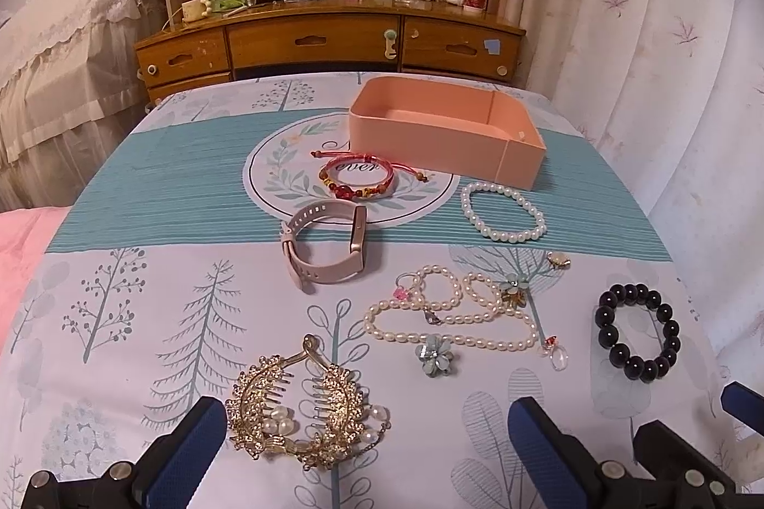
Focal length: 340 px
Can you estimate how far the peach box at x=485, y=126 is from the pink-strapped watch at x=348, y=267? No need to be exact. ~0.28 metres
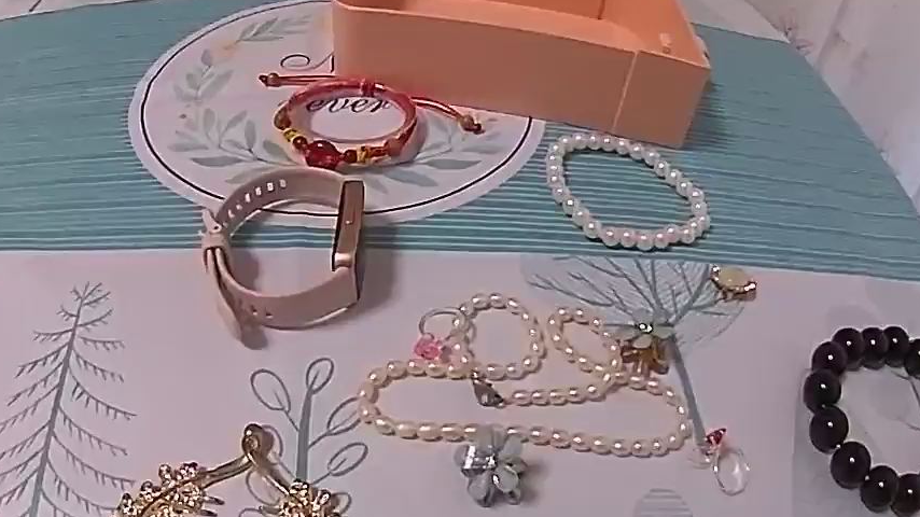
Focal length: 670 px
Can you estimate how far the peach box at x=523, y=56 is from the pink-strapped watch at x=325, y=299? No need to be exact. ~0.15 metres
